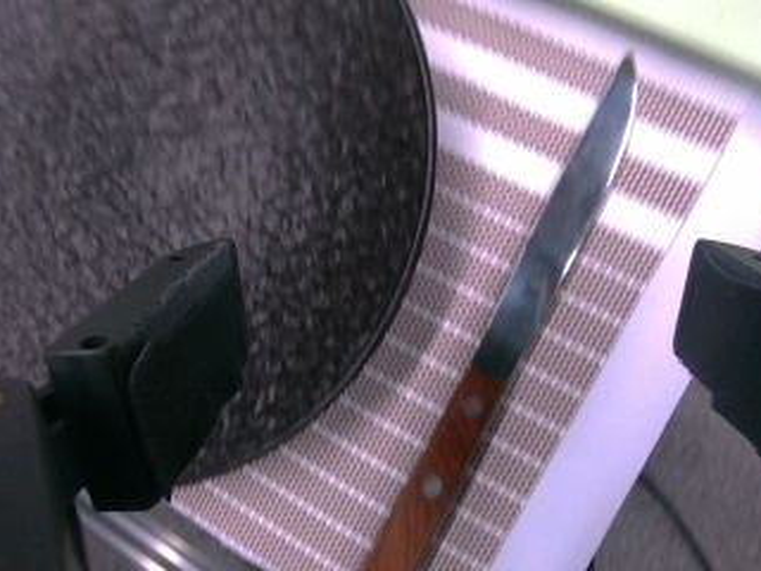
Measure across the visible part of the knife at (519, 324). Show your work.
Real size ~ 1.4 cm
Edge pixels: (495, 312), (538, 334)
Size in the image = sqrt((538 - 495)**2 + (334 - 312)**2) = 48 px
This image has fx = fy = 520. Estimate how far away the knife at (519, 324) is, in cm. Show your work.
Depth = focal length * real size / size in the image = 520 * 1.4 / 48 = 15.2 cm
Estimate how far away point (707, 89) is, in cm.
15.4
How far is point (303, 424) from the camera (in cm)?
15.1
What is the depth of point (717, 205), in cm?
15.2
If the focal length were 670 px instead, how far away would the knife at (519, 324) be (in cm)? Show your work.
Depth = focal length * real size / size in the image = 670 * 1.4 / 48 = 19.5 cm
